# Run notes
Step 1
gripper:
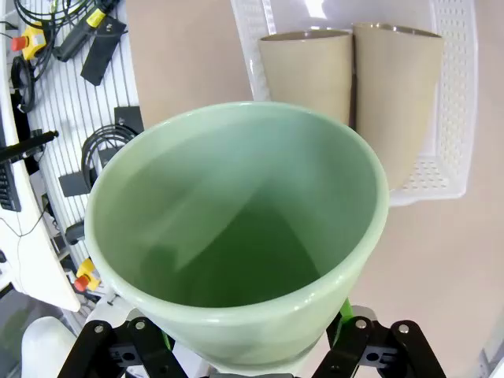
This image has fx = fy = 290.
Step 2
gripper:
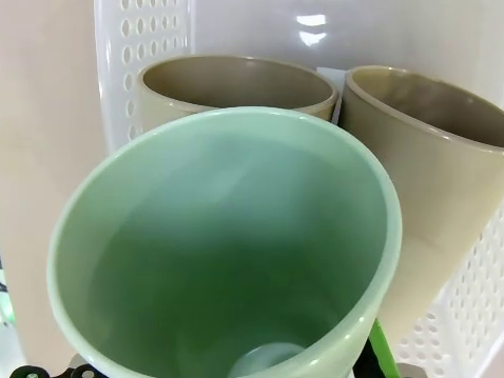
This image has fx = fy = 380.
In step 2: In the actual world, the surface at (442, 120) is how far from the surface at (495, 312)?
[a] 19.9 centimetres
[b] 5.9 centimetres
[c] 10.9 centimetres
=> [c]
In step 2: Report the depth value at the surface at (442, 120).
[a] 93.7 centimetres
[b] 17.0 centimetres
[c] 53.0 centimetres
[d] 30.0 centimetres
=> [b]
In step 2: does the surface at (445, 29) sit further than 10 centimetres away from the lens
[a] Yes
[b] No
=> [a]
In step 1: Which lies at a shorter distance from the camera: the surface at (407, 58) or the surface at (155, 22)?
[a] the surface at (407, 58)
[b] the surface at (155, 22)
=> [a]
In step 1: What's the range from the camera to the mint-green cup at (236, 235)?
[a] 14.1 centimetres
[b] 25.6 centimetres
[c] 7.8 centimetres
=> [a]
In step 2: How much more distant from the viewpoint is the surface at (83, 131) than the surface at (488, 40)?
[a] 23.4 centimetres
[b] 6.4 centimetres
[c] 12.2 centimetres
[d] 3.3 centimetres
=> [b]
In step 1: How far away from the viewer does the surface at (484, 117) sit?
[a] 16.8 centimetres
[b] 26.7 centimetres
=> [b]
